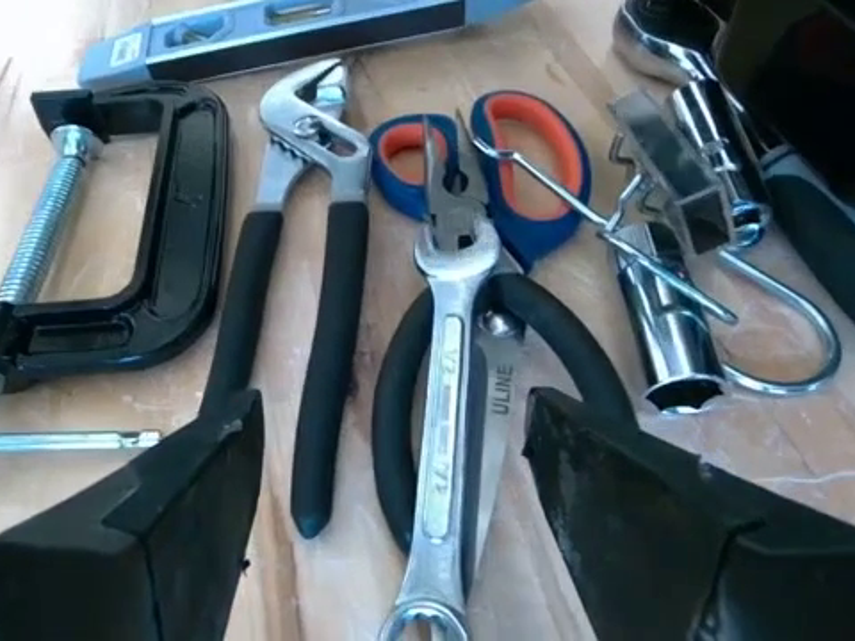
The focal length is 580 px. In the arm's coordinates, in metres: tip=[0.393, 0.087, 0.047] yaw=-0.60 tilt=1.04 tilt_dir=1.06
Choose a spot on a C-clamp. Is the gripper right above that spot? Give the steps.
C-clamp: at (187, 232)
Spot straight below the gripper: (410, 500)
Offset right in the picture ≈ -0.074 m
Offset up in the picture ≈ 0.101 m
Picture right, in the arm's axes = (cos(yaw), sin(yaw)) = (cos(-0.60), sin(-0.60)) = (0.825, -0.565)
Picture up, in the arm's axes = (-sin(yaw), cos(yaw)) = (0.565, 0.825)
Move = offset right · picture right + offset up · picture up = -0.074 · (0.825, -0.565) + 0.101 · (0.565, 0.825) = (-0.004, 0.125) m
Target = tip + move = (0.393, 0.087) + (-0.004, 0.125) = (0.389, 0.212) m
Distance to move = √((-0.004)² + 0.125²) = 0.125 m
Lined up (within 0.02 m)? 0.125 ≥ 0.02, so no
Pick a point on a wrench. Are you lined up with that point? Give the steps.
Wrench: at (451, 410)
Spot straight below the gripper: (410, 500)
Offset right in the picture ≈ 0.013 m
Offset up in the picture ≈ 0.021 m
Picture right, in the arm's axes = (cos(yaw), sin(yaw)) = (cos(-0.60), sin(-0.60)) = (0.825, -0.565)
Picture up, in the arm's axes = (-sin(yaw), cos(yaw)) = (0.565, 0.825)
Move = offset right · picture right + offset up · picture up = 0.013 · (0.825, -0.565) + 0.021 · (0.565, 0.825) = (0.023, 0.010) m
Target = tip + move = (0.393, 0.087) + (0.023, 0.010) = (0.416, 0.097) m
Distance to move = √(0.023² + 0.010²) = 0.025 m
Lined up (within 0.02 m)? 0.025 ≥ 0.02, so no
